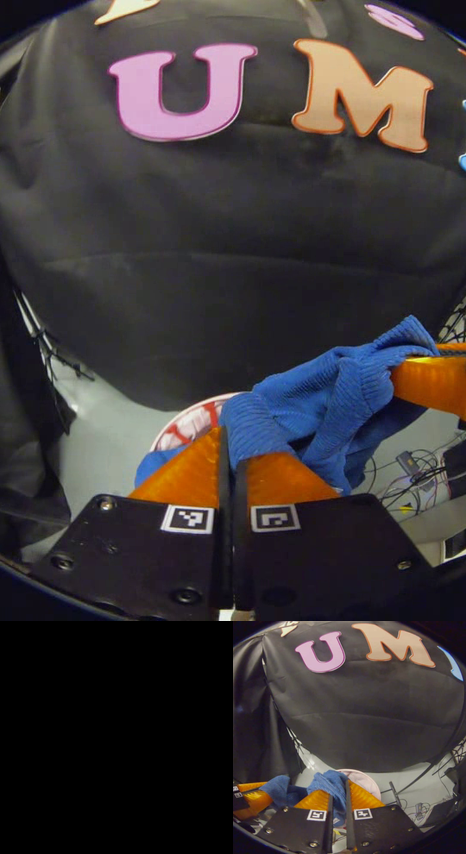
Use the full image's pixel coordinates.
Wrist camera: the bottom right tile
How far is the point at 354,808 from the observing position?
0.074 m

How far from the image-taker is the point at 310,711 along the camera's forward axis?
0.522 meters

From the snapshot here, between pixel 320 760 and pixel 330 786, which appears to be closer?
pixel 330 786

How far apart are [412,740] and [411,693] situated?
0.948 ft

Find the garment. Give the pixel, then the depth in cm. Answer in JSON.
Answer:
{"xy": [331, 786], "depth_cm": 10.9}

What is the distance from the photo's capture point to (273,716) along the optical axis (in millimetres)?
521

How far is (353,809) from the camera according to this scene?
0.071m

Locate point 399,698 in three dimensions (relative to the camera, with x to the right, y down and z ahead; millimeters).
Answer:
(226, -194, 390)

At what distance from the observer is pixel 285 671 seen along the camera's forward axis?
0.395 meters

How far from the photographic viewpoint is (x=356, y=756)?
676 millimetres

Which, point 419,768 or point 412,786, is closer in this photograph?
point 412,786

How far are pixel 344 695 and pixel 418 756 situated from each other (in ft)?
2.079

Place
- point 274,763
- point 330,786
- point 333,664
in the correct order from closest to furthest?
point 330,786 → point 333,664 → point 274,763

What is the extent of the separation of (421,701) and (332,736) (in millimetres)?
536

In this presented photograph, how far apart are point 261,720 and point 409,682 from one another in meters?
0.839

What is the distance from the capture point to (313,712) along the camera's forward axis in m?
0.524

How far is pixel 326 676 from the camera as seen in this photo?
0.401 metres

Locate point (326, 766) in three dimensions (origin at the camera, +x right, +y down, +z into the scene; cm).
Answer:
(-19.0, 26.9, 80.3)
